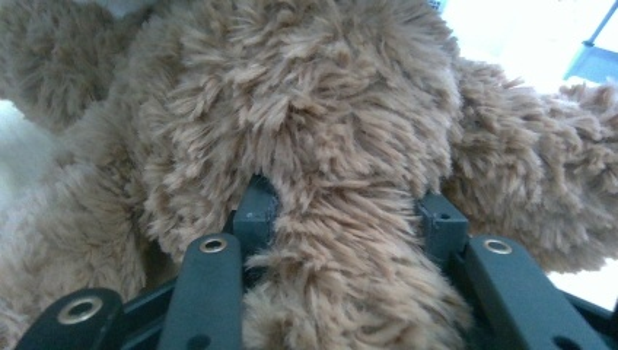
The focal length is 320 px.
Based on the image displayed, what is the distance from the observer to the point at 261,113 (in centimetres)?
8.1

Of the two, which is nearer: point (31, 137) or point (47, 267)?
point (47, 267)

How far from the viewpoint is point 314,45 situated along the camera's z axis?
0.262 ft

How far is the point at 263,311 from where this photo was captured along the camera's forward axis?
64mm

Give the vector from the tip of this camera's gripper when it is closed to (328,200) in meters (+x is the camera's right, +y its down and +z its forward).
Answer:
(-0.004, -0.002, -0.035)

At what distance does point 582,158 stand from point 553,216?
0.76 inches

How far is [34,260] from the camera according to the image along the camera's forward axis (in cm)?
10.9

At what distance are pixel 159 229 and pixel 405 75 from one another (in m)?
0.09

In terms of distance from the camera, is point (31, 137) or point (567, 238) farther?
point (31, 137)

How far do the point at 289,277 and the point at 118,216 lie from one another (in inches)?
3.69

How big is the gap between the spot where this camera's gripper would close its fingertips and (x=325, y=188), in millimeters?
36

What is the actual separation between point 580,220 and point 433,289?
6.7 centimetres

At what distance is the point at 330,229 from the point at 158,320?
4.1 cm

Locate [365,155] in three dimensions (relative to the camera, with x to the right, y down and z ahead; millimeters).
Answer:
(14, -5, 79)

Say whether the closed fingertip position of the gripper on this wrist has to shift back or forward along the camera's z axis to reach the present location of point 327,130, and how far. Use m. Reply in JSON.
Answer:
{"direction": "back", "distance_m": 0.034}

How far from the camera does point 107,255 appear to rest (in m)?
0.12

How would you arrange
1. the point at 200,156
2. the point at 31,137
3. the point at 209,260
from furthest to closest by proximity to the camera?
the point at 31,137, the point at 200,156, the point at 209,260

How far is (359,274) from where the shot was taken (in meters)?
0.07

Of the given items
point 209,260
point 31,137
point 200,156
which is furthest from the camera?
point 31,137

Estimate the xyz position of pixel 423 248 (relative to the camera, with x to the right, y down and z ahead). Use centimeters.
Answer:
(2.8, 1.7, 7.6)

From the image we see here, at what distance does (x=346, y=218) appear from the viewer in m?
0.07

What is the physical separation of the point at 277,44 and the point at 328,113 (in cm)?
2.2

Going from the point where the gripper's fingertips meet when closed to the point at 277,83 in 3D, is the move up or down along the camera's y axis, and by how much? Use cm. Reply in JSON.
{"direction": "up", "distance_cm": 3.2}

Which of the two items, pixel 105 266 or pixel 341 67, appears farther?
pixel 105 266

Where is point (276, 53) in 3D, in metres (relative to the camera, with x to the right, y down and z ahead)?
(-0.008, -0.032, 0.081)

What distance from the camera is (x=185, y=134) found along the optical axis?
0.09 m

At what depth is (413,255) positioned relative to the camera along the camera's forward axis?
7.2 cm
